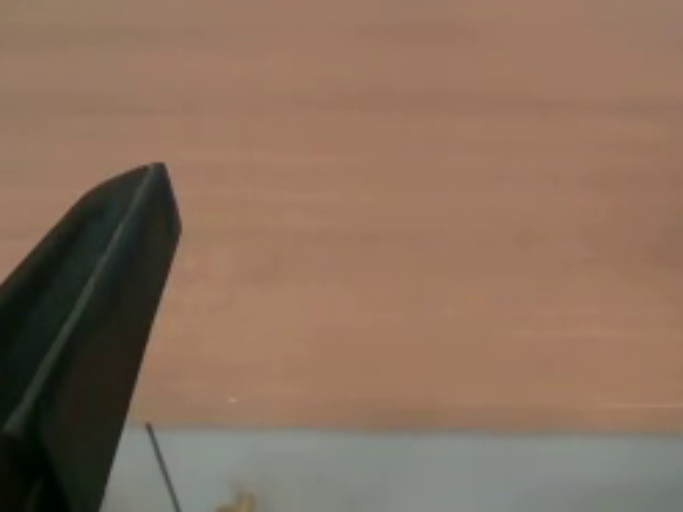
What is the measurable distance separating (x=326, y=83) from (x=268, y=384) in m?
0.262

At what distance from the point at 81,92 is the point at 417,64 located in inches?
8.80

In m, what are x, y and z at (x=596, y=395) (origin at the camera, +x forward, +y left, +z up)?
(0.371, -0.107, -0.058)

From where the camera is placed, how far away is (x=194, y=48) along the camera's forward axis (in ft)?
2.134

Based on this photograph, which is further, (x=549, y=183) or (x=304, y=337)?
(x=549, y=183)

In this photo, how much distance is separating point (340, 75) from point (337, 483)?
28.1 centimetres

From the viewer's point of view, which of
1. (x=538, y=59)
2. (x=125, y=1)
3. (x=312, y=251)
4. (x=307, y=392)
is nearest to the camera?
(x=307, y=392)

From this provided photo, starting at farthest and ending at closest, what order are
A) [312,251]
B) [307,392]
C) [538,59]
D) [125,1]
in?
[125,1]
[538,59]
[312,251]
[307,392]

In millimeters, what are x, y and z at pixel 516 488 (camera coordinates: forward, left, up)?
(430, -85, -111)

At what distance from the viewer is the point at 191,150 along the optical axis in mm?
544

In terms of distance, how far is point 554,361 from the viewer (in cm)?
38.7

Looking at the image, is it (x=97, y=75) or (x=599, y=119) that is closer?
(x=599, y=119)

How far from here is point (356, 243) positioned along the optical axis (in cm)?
46.2

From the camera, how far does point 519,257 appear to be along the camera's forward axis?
442 mm

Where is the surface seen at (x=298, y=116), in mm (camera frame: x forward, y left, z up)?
(565, 25, 87)

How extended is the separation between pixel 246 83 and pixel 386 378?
0.282m

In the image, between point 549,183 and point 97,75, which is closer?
point 549,183

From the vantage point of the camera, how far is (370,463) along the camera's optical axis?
42.6 cm

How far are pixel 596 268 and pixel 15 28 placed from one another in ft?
1.615

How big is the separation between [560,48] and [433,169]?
0.559ft

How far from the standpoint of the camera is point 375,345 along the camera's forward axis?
0.405m

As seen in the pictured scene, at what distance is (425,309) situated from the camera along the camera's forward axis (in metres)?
0.419

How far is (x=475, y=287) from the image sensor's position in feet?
1.402
